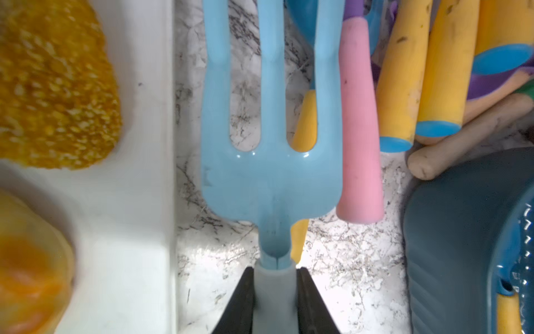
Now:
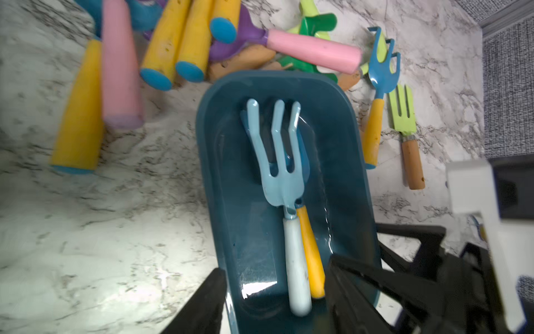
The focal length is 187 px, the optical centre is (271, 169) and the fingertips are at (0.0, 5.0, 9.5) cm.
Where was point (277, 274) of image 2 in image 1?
out of view
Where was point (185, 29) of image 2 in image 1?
[438, 60]
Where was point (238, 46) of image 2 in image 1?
[502, 80]
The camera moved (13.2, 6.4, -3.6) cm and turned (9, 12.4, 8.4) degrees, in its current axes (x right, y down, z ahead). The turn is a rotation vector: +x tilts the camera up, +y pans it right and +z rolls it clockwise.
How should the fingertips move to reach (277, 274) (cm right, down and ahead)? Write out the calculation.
Match in image 1: out of view, so can't triangulate
Depth ≈ 20.8 cm
Right of the camera ≈ 0.6 cm
Down from the camera ≈ 10.9 cm
Offset = (right, down, depth) − fingertips = (0.6, 10.9, 20.8) − (0.0, 5.0, 9.5) = (0.6, 5.9, 11.3) cm
If I closed now, would that point be between the fingertips? no
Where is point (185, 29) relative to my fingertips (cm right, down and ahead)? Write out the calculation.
Match in image 1: (438, 60)
Lens distortion: small
Without the rotation = (438, 60) rotated by (-9, -12.4, -8.4) degrees = (356, 92)
Shift in x = 356 − 185 = 171 px
Pixels from centre = 356 − 271 = 85 px
Depth = (focal length × move right − pixels from centre × move ahead) ÷ shift = (187 × 13.2 − 85 × (-3.6)) ÷ 171 = (2468.4 − (-306)) ÷ 171 = 2774.4 ÷ 171 = 16.2 cm
Right of the camera ≈ -7.6 cm
Down from the camera ≈ -11.4 cm
Offset = (right, down, depth) − fingertips = (-7.6, -11.4, 16.2) − (0.0, 5.0, 9.5) = (-7.6, -16.4, 6.7) cm
If I closed now, would that point be between the fingertips? no
